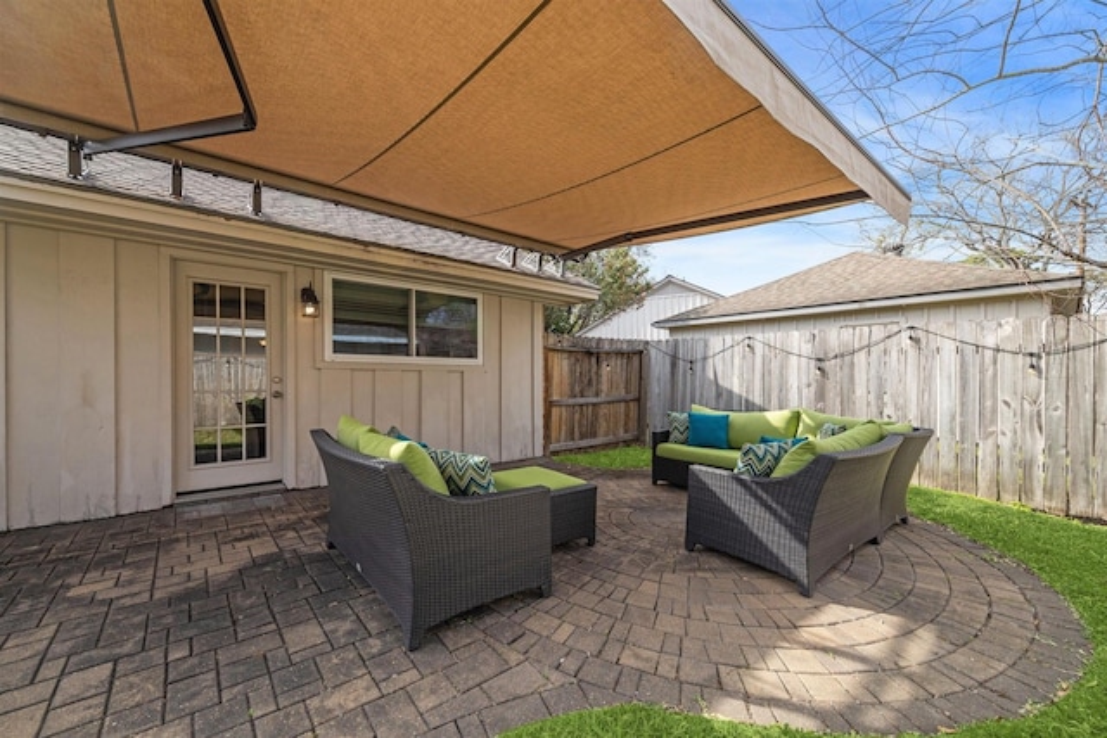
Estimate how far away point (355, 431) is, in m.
3.115
